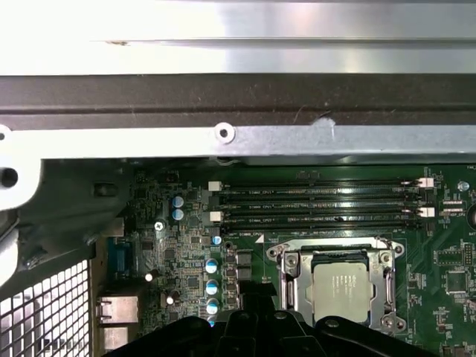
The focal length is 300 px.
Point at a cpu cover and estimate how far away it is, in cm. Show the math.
Pixel: (295, 285)
Endpoints: (280, 286), (394, 285)
Span in pixels = sqrt((394 - 280)**2 + (286 - 285)**2) = 114 px
True span ~ 8.3 cm
Distance from the camera = focal length * true span / span in pixels = 300 * 8.3 / 114 = 21.8 cm
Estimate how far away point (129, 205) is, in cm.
20.7
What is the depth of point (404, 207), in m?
0.214
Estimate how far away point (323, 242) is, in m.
0.215
